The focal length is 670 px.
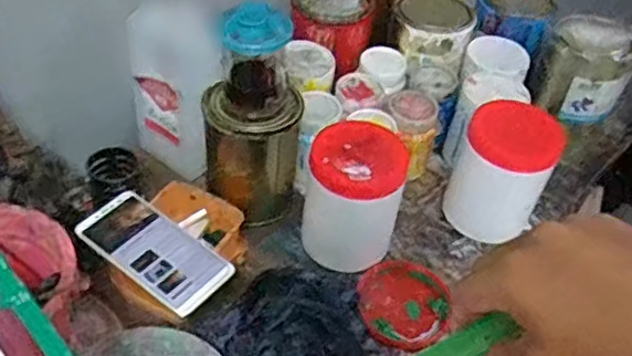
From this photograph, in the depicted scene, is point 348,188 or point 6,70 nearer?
point 348,188

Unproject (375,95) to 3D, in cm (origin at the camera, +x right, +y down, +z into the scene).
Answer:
(7.2, -10.1, 82.7)

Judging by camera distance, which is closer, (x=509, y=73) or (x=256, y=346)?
(x=256, y=346)

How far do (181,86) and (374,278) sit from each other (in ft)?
0.98

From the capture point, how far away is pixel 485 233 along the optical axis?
80.7 cm

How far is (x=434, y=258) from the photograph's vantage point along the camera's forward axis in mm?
776

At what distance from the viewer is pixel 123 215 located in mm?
700

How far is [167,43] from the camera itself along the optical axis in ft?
2.40

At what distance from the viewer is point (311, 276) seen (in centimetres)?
63.9

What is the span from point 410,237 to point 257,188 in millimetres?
188

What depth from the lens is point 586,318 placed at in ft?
0.95

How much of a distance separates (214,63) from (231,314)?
0.882 feet

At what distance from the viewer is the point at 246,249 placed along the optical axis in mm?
744

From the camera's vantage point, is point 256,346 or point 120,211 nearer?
point 256,346

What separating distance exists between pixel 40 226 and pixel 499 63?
58.3 cm

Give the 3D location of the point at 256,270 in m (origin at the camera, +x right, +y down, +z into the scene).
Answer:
(-0.065, 0.102, 0.742)

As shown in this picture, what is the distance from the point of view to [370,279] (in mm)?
740

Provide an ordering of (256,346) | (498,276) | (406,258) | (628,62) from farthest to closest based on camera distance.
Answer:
(628,62) → (406,258) → (256,346) → (498,276)

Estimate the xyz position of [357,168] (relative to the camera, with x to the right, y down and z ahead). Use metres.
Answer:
(0.041, -0.009, 0.665)

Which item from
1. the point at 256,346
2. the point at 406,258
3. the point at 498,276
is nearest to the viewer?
the point at 498,276

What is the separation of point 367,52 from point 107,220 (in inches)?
15.93

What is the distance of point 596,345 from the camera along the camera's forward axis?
28.5 centimetres

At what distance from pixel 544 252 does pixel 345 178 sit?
36.8 centimetres
